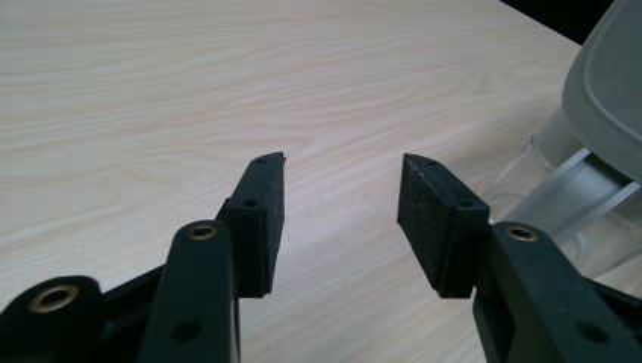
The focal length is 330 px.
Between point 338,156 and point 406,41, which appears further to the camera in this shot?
point 406,41

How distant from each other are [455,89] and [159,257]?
0.986 ft

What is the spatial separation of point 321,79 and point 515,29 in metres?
0.385

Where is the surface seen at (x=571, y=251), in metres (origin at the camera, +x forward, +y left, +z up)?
(0.155, -0.120, -0.034)

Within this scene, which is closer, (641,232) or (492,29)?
(641,232)

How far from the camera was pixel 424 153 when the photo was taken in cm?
25.2

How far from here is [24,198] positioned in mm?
165

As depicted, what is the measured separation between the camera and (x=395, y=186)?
222 millimetres

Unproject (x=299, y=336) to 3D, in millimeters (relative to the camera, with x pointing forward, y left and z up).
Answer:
(148, 9, -71)

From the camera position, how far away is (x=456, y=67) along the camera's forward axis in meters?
0.363

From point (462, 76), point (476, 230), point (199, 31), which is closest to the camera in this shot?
point (476, 230)

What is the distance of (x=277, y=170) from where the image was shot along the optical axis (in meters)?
0.101

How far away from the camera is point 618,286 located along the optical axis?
7.95 inches

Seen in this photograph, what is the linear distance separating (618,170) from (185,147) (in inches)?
8.43

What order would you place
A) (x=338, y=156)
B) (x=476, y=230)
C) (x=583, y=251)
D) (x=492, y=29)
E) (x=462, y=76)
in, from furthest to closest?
(x=492, y=29)
(x=462, y=76)
(x=338, y=156)
(x=583, y=251)
(x=476, y=230)

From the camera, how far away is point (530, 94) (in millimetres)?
356

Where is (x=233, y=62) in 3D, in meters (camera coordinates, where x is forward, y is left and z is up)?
(0.281, 0.073, 0.102)

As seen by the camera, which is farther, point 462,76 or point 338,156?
point 462,76

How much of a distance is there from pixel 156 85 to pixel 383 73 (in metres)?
0.203

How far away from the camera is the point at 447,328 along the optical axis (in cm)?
16.4

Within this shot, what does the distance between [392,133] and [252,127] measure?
0.358 feet

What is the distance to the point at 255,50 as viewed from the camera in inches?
11.87

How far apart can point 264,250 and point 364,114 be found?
20.7 centimetres
